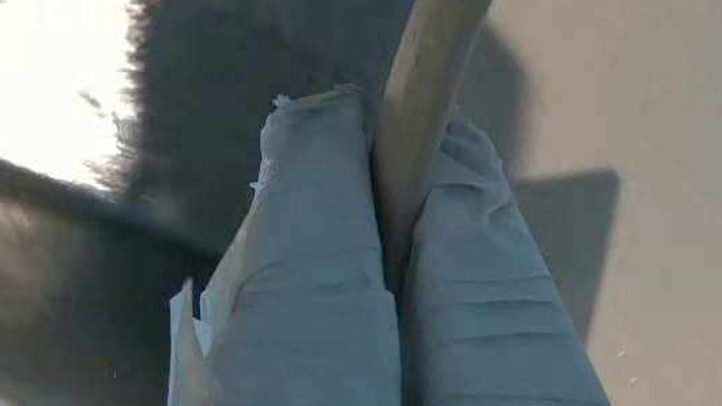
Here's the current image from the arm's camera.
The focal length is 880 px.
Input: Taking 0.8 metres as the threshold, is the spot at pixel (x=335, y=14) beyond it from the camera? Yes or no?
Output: no
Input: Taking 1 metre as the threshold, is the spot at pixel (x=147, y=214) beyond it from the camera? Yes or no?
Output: no
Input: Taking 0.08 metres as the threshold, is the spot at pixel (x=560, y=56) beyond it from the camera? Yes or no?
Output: yes
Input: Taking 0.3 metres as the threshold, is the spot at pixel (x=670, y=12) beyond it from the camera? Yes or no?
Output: no
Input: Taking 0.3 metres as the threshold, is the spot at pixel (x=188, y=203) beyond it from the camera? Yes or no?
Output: yes
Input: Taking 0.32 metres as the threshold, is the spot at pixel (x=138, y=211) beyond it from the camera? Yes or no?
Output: yes
